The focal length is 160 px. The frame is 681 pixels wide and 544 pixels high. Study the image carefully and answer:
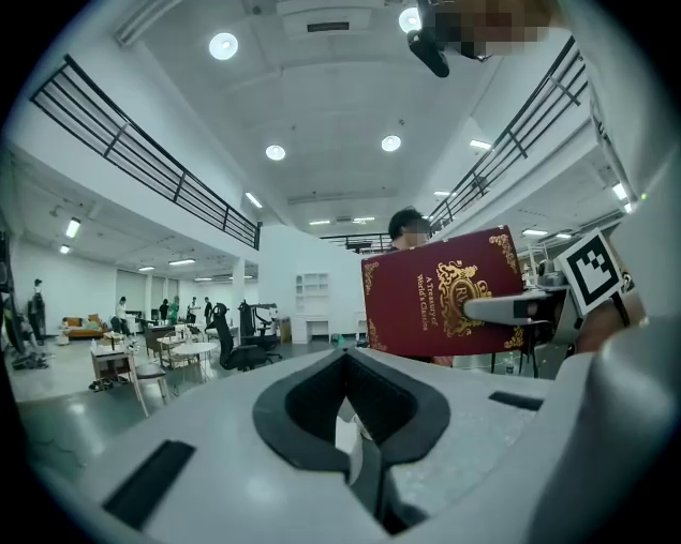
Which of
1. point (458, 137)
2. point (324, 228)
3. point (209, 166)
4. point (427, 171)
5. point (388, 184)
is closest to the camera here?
point (209, 166)

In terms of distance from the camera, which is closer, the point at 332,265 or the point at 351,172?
the point at 332,265

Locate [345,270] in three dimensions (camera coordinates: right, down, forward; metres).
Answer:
(0.151, -0.045, 4.547)

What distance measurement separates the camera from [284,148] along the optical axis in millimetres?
4086

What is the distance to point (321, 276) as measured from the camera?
447.4 centimetres

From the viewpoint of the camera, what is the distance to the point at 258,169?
458.7 cm

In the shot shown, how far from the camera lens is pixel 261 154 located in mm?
4115

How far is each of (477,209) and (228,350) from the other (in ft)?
15.400

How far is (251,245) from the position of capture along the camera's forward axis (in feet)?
15.512

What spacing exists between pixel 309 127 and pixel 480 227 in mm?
4892

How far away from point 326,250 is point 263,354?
336.6cm

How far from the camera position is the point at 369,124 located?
11.264 feet

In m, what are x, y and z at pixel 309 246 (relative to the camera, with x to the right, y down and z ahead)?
(-0.912, -0.740, 4.667)

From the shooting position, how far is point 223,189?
11.235 feet

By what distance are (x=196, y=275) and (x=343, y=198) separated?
289.52 inches

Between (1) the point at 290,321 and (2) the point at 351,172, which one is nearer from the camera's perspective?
(1) the point at 290,321

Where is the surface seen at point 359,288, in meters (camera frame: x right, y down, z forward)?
(0.539, 0.467, 4.486)

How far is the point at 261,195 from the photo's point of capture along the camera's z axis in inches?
200.17

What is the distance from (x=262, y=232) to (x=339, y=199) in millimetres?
3817

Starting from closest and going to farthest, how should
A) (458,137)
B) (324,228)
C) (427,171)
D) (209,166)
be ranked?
(209,166), (458,137), (427,171), (324,228)

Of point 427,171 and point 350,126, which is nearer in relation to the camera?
point 350,126

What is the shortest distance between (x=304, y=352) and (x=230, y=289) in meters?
5.236

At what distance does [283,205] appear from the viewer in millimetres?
6889
